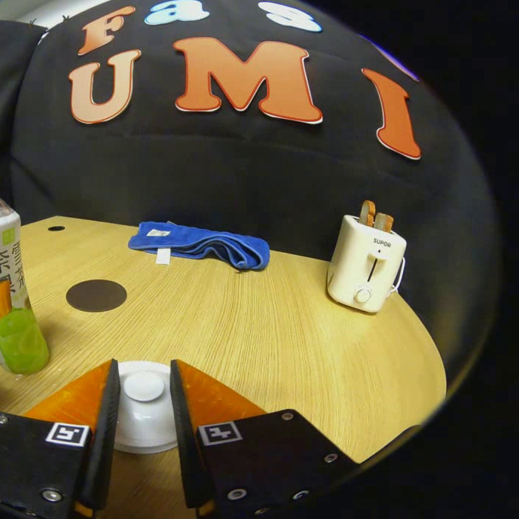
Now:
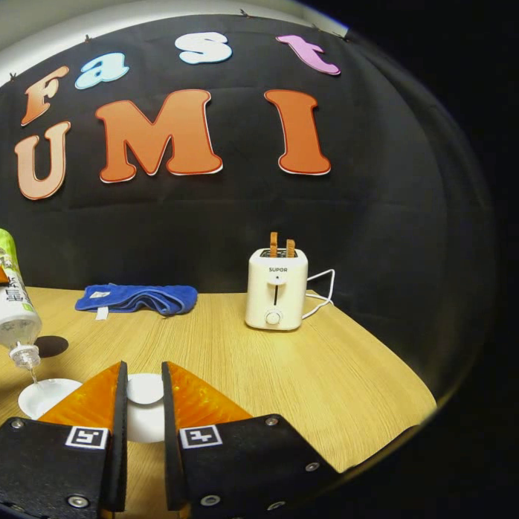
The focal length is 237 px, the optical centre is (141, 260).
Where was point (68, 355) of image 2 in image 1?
[130, 308]
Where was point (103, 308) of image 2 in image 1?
[164, 250]
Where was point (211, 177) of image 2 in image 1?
[308, 127]
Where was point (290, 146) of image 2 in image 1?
[387, 123]
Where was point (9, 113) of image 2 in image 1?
[62, 46]
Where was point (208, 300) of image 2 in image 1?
[282, 259]
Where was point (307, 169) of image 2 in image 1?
[401, 149]
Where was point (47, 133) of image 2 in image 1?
[110, 60]
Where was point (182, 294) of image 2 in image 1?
[257, 248]
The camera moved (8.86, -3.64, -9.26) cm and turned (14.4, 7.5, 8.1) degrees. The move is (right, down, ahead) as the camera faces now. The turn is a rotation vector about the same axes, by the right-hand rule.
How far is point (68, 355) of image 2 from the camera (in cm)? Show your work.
In image 1: (130, 308)
Lens distortion: too large to triangulate
Depth by eye: about 38.1 cm
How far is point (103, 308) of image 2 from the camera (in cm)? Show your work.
In image 1: (164, 250)
Lens distortion: too large to triangulate
Depth by eye: about 60.9 cm
